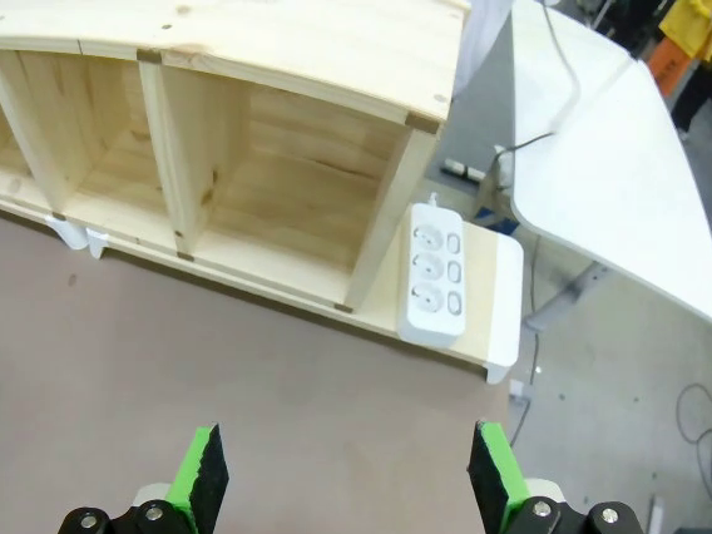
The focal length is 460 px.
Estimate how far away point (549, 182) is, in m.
0.790
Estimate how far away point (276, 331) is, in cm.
54.4
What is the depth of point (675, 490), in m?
1.522
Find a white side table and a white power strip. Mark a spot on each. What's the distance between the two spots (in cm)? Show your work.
White side table: pixel (612, 188), depth ≈ 83.0 cm
White power strip: pixel (446, 276), depth ≈ 51.5 cm
Gap in the image plane ≈ 51.4 cm
Depth gap = 83.0 - 51.5 = 31.5 cm
Distance = √(gap in the image plane² + depth gap²) = √(51.4² + 31.5²) = 60.3 cm
